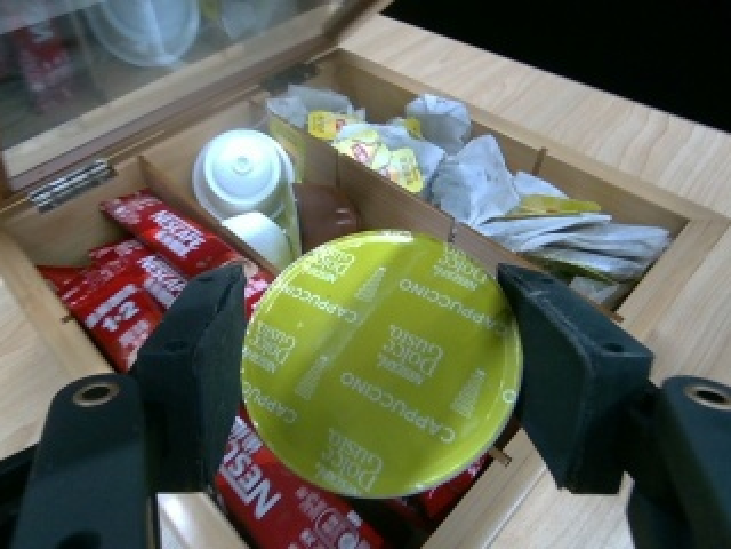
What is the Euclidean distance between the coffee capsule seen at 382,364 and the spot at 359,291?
The real-world distance between the coffee capsule seen at 382,364 and the spot at 359,291 is approximately 14 mm.
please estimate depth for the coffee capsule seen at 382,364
The range from the camera to the coffee capsule seen at 382,364 is 81 mm.
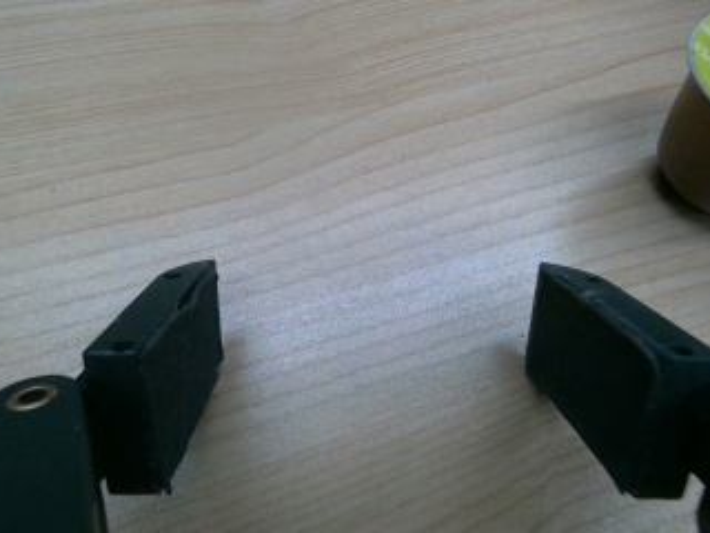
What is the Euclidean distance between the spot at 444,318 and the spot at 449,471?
The real-world distance between the spot at 444,318 and the spot at 449,471 is approximately 33 mm.
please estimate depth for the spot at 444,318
The range from the camera to the spot at 444,318 is 114 mm.
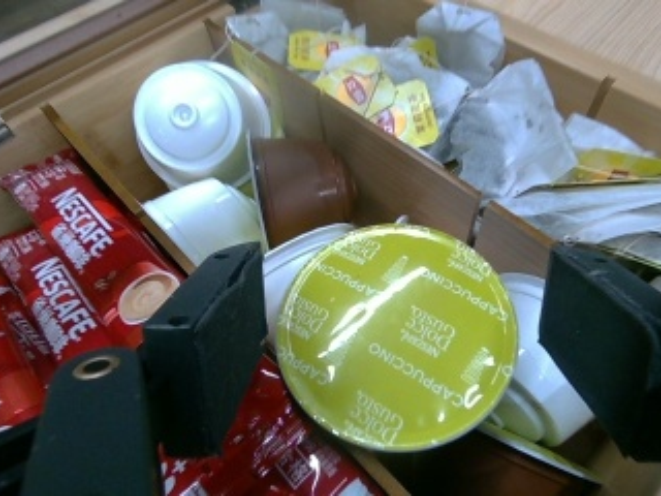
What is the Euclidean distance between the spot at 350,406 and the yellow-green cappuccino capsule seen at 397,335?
The real-world distance between the spot at 350,406 and the yellow-green cappuccino capsule seen at 397,335 is approximately 18 mm.
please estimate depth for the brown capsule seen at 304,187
The range from the camera to the brown capsule seen at 304,187 is 149 mm.
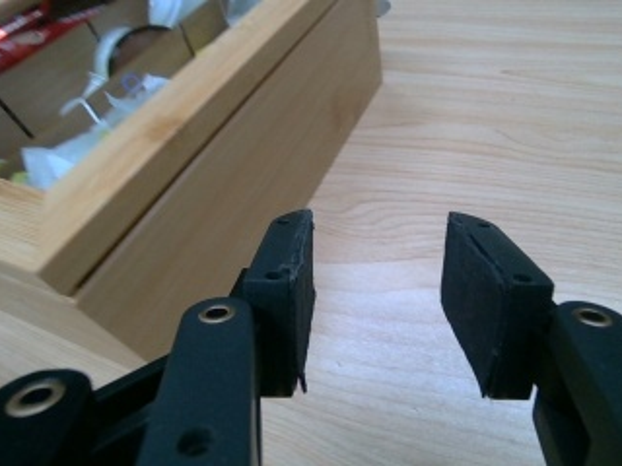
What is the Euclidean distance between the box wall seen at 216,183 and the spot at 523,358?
The real-world distance between the box wall seen at 216,183 and the spot at 523,358 is approximately 121 mm.
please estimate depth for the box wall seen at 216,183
The range from the camera to the box wall seen at 216,183 is 160 mm.
